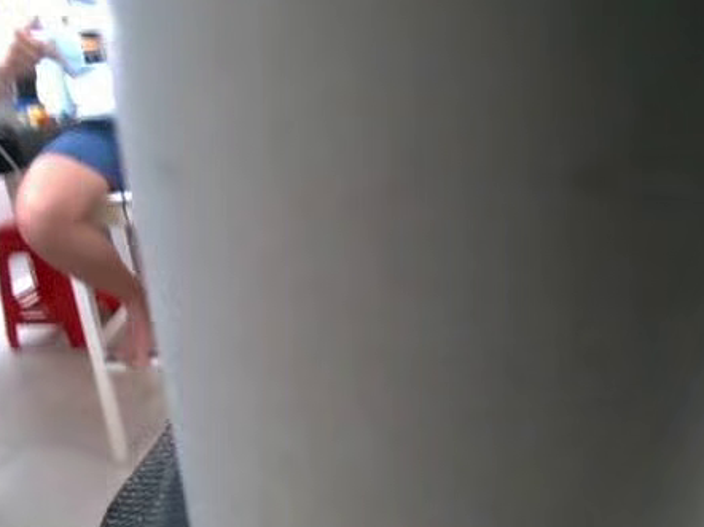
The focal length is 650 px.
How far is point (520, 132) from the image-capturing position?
0.146 ft

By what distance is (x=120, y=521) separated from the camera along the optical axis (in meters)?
0.068

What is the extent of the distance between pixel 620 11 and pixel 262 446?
4.4 centimetres

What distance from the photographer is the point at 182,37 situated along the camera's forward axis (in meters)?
0.048

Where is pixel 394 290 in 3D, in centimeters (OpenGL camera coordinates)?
(0.3, -0.2, -4.9)

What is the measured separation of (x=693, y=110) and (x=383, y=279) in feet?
0.080

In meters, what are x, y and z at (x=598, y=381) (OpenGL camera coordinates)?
(0.019, -0.009, -0.051)

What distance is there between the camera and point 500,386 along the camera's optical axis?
0.051 m

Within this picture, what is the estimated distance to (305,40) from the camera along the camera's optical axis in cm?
4.5

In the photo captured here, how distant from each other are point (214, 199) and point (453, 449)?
0.028 m

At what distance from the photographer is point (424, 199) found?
0.047m

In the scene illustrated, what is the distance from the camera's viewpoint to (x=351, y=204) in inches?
1.88

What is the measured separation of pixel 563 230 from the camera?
47 mm

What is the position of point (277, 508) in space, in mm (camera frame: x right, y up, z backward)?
(-7, -23, -60)

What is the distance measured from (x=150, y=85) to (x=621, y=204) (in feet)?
0.121

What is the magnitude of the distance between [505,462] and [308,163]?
2.9 centimetres

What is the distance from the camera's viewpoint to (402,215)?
0.047 metres
